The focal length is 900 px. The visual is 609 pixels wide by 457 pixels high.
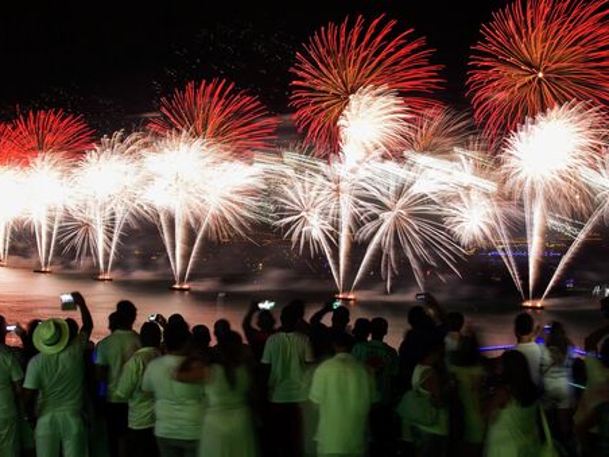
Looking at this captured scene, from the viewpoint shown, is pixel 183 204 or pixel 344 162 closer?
pixel 344 162

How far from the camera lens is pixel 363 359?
341 inches

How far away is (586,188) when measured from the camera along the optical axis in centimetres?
4120

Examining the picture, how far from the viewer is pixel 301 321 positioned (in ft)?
31.5

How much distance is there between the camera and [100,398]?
8951 millimetres

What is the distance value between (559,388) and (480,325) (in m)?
37.3

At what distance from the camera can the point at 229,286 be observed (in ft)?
244

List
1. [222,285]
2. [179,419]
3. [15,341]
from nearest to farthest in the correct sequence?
[179,419]
[15,341]
[222,285]

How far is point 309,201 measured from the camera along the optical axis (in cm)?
5185

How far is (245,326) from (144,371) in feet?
7.53

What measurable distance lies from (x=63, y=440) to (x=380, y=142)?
28.9 meters

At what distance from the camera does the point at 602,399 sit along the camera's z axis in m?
7.64

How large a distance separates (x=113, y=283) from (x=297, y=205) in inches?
949

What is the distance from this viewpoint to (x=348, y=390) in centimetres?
721

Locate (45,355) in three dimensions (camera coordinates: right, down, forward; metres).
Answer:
(-2.21, 1.08, 7.71)

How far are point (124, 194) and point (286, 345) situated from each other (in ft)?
185

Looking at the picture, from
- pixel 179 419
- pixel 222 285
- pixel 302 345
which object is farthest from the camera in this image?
pixel 222 285

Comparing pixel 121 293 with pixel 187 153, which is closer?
pixel 187 153

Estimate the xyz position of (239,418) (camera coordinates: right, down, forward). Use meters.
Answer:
(-0.50, 1.46, 6.93)

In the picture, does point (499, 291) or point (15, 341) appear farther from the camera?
point (499, 291)

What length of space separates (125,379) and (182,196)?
164 ft

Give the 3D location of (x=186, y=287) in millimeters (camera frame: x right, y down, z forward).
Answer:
(-8477, 4264, 64818)

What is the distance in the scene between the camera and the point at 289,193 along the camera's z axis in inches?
2083
